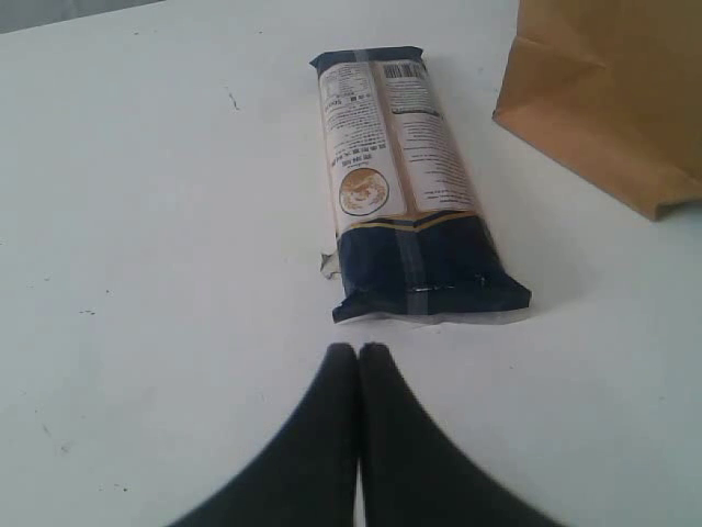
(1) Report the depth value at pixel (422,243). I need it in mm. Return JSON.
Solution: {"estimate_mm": 280}
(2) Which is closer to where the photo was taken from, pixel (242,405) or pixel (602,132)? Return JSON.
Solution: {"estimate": "pixel (242,405)"}
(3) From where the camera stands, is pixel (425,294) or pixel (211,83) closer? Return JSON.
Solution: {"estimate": "pixel (425,294)"}
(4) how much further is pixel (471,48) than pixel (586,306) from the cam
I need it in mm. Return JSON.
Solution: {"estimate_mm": 219}
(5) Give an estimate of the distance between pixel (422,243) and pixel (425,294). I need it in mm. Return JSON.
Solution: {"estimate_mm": 29}
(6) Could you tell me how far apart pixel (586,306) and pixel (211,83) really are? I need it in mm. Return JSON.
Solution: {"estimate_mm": 359}
